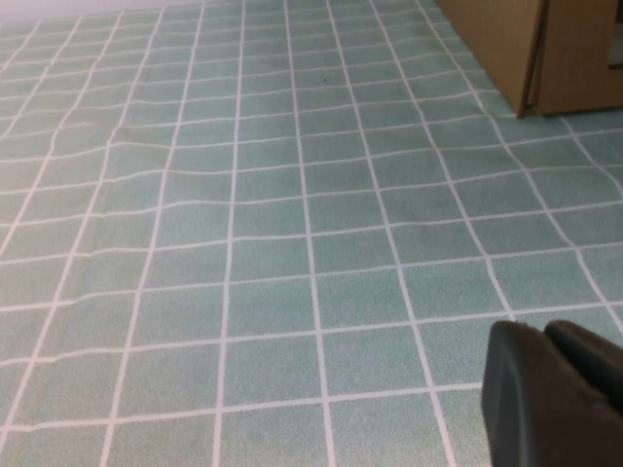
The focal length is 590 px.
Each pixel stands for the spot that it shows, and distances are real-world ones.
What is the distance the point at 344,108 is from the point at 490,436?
374 millimetres

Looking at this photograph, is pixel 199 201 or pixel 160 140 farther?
pixel 160 140

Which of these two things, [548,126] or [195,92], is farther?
[195,92]

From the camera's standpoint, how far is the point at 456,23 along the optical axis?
555 mm

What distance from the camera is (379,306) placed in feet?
0.97

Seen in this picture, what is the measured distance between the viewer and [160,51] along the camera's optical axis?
1.875 feet

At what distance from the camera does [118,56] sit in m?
0.57

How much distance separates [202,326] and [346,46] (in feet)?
1.15

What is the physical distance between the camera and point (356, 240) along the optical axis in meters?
0.34

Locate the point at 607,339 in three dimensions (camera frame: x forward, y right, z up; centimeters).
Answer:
(27.2, 13.8, -4.5)

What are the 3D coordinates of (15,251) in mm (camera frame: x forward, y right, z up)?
(352, -171, -6)

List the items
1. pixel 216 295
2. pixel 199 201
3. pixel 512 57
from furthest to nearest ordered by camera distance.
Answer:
1. pixel 512 57
2. pixel 199 201
3. pixel 216 295

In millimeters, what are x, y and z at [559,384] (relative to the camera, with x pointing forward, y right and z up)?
(89, 38, -22)

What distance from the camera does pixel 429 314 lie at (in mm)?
291

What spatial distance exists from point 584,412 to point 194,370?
216mm

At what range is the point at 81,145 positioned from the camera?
442 millimetres

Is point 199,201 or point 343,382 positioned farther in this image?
point 199,201

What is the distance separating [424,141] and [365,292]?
154 mm

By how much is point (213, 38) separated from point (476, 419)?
0.47 meters

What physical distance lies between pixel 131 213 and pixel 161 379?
0.446ft

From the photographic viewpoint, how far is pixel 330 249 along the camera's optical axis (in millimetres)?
333

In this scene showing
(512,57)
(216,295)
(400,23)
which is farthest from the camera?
(400,23)

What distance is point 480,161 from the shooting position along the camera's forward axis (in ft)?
1.28
